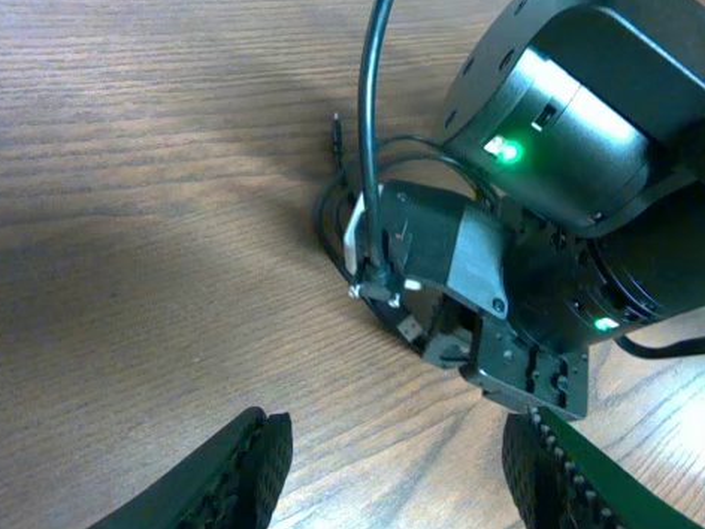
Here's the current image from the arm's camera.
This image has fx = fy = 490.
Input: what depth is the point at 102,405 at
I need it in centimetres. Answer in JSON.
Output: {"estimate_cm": 24.4}
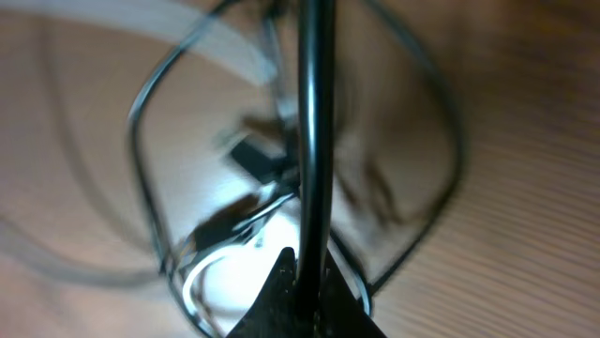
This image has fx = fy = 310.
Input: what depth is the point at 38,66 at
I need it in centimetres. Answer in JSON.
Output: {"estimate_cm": 16.7}
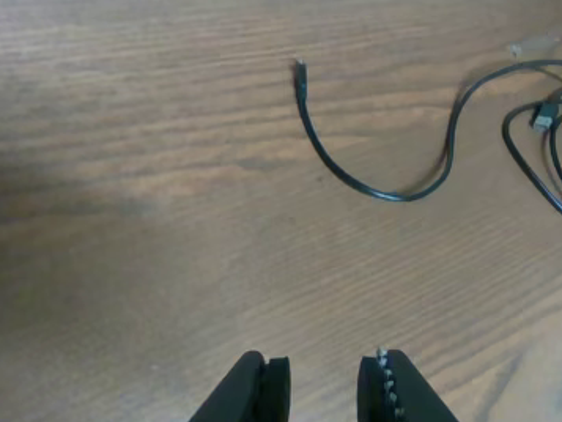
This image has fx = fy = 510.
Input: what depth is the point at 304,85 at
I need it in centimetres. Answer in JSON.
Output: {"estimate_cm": 36.6}
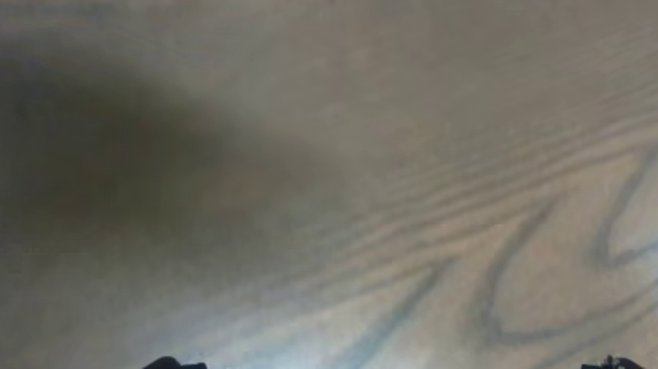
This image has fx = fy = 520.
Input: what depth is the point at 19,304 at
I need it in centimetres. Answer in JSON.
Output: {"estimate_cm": 22.4}
